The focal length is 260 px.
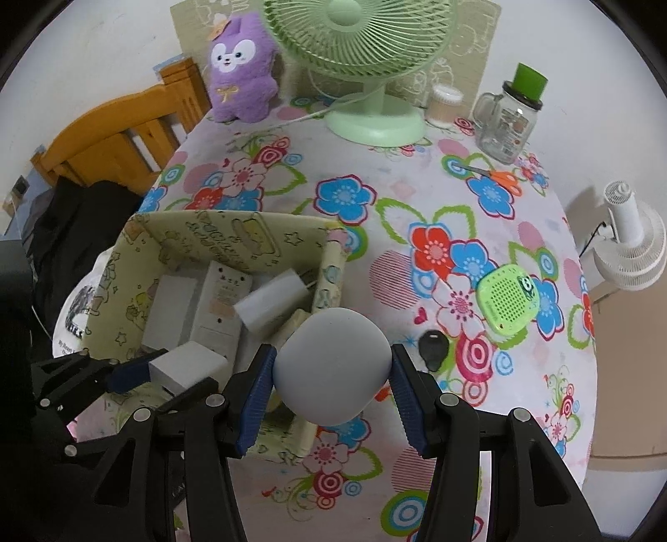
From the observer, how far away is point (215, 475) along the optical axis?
1.79 inches

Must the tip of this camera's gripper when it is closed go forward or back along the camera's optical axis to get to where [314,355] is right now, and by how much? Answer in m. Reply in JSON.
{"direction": "back", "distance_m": 0.022}

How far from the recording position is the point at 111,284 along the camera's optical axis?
0.534ft

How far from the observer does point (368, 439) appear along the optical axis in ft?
0.646

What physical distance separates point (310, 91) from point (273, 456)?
0.570 metres

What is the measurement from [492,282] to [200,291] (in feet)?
0.981

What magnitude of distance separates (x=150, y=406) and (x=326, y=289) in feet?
0.459

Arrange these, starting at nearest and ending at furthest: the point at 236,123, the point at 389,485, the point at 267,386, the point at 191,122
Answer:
the point at 267,386 < the point at 389,485 < the point at 236,123 < the point at 191,122

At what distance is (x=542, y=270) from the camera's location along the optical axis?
0.258 metres

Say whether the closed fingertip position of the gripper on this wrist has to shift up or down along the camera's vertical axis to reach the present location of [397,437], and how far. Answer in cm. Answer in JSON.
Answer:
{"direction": "down", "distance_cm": 10.0}

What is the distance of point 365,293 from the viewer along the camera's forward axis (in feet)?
0.822

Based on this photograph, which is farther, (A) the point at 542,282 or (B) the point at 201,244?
(A) the point at 542,282

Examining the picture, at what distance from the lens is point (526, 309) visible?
9.08 inches

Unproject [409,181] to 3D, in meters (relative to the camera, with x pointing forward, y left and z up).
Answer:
(0.312, -0.104, 0.139)

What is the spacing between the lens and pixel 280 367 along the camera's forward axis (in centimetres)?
10.7

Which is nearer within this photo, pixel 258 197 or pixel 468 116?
pixel 258 197

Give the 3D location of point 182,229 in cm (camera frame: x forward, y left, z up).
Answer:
(18.9, 12.7, 4.7)

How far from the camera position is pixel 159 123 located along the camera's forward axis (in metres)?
0.428

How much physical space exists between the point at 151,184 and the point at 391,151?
750mm

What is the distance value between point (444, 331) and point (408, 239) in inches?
4.25

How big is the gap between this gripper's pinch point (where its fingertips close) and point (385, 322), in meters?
0.121

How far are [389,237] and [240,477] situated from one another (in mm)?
293

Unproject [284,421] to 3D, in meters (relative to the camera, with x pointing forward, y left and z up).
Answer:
(0.172, 0.035, -0.102)

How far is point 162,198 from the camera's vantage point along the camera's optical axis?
0.318 m

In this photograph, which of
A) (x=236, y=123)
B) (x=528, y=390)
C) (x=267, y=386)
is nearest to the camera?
(x=267, y=386)

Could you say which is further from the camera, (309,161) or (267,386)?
(309,161)

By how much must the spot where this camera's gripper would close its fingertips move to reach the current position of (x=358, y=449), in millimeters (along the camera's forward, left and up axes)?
(64, -23, -108)
